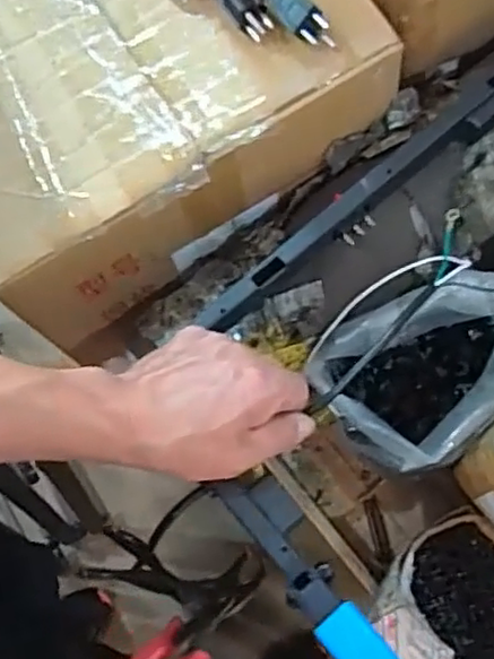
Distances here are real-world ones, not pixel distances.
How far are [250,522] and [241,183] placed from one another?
24.8cm

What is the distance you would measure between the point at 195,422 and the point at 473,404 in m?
0.250

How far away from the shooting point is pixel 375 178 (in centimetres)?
54.0

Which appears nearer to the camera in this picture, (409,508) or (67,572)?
(409,508)

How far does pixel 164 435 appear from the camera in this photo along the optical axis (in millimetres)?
437

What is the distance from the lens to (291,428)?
49.0cm

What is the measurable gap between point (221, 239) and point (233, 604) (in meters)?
0.284

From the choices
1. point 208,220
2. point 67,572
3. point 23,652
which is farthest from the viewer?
point 67,572

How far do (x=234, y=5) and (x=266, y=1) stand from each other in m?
0.024

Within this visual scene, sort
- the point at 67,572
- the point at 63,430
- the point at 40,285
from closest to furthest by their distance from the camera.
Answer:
the point at 63,430 → the point at 40,285 → the point at 67,572

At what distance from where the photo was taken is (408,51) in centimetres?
61.6

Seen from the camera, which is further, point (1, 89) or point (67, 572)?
point (67, 572)

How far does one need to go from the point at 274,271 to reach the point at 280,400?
0.352 ft

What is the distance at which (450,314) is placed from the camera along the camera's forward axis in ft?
1.926

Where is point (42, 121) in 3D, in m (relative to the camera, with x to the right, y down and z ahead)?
(-0.143, -0.146, 0.543)

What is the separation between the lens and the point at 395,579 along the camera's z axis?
0.601 meters

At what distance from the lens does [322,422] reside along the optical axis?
0.740 m

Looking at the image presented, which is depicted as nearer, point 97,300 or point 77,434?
point 77,434

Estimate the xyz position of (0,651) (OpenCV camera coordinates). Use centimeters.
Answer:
(-20.9, 27.6, 62.3)

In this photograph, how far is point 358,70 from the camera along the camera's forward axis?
0.525 m

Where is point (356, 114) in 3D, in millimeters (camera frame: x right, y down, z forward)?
(85, -163, 561)

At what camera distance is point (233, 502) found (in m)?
0.479

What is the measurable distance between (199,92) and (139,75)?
0.047 meters
